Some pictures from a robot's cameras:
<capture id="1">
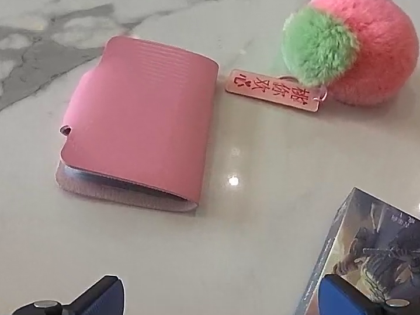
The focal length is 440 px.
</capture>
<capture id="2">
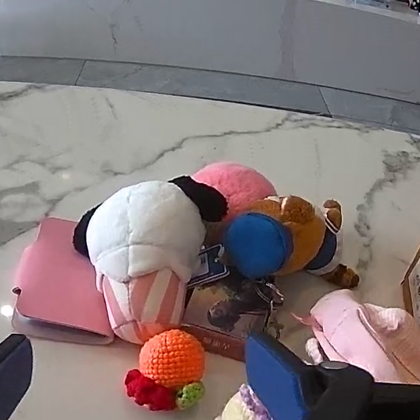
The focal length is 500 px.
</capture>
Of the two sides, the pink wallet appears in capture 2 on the left.
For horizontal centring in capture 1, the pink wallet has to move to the right.
